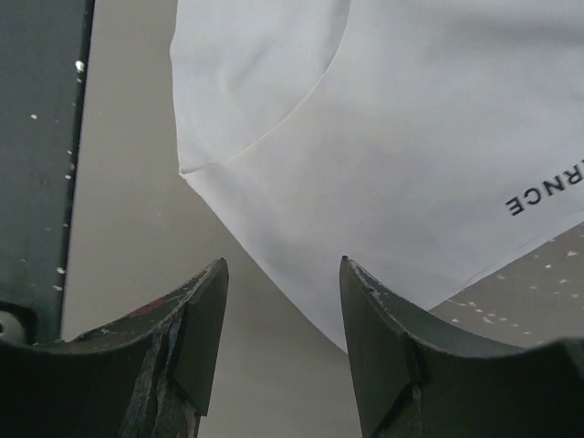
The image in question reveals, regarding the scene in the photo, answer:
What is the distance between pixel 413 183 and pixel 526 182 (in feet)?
0.159

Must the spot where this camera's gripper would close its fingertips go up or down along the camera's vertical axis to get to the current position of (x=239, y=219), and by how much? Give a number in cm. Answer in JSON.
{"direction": "up", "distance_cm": 2.1}

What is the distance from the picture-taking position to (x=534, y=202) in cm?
15.7

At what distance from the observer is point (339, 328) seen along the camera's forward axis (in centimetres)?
17.8

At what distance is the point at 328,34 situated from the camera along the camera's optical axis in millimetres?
149

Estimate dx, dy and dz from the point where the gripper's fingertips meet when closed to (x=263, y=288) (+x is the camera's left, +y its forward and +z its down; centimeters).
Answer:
(1.0, 2.8, 1.3)

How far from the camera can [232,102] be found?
0.159 m

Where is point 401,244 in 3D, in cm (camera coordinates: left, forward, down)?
(-5.1, 16.6, 1.0)

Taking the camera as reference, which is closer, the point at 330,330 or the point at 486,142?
the point at 486,142

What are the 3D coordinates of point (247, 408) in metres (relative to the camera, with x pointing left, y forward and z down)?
(0.024, 0.193, 0.101)

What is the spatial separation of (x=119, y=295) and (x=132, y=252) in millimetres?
25

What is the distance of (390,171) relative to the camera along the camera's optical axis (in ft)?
0.523

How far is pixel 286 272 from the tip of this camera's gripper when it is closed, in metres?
0.025

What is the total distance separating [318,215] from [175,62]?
0.307ft

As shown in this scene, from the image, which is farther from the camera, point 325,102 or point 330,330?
point 330,330

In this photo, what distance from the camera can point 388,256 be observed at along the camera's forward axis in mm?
168

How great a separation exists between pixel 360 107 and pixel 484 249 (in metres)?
0.086

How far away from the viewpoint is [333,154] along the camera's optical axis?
0.525 ft

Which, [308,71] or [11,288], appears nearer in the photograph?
[308,71]

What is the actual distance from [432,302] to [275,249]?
80mm

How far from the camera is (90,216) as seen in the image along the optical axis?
0.580ft

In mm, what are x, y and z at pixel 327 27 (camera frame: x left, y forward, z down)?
(-15, 149, -81)

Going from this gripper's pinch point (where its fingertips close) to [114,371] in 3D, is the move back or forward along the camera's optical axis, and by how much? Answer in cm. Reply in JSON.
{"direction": "back", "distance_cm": 9.6}

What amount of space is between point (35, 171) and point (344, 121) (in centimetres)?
15.0

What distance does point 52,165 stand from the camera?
0.561ft
